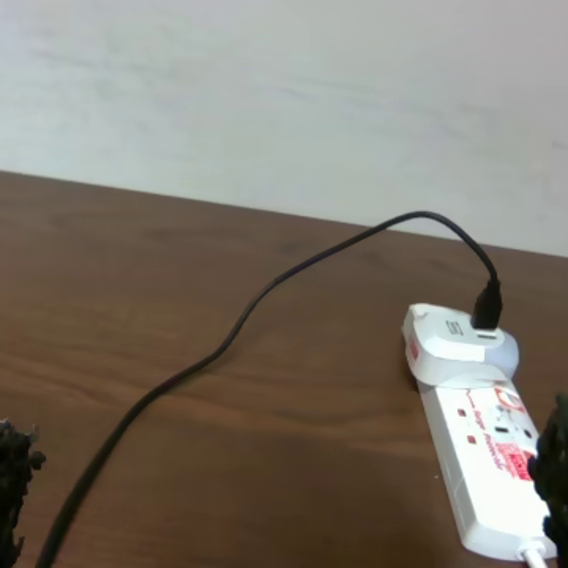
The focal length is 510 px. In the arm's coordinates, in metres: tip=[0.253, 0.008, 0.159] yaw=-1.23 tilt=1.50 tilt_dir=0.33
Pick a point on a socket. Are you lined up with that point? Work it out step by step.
Socket: at (488, 464)
Where the gripper would land if it went straight down: below the image
Gap right in the image ≈ 0.139 m
Gap up in the image ≈ 0.137 m
Image right, in the arm's axes = (cos(yaw), sin(yaw)) = (cos(-1.23), sin(-1.23)) = (0.334, -0.942)
Image up, in the arm's axes = (-sin(yaw), cos(yaw)) = (0.942, 0.334)
Move = gap right * image right + gap up * image up = 0.139 * (0.334, -0.942) + 0.137 * (0.942, 0.334) = (0.175, -0.085) m
Goal = tip + move = (0.253, 0.008) + (0.175, -0.085) = (0.428, -0.077) m
Length of the move = sqrt(0.175^2 + (-0.085)^2) = 0.195 m
Lined up (within 0.02 m)? 0.195 >= 0.02, so no
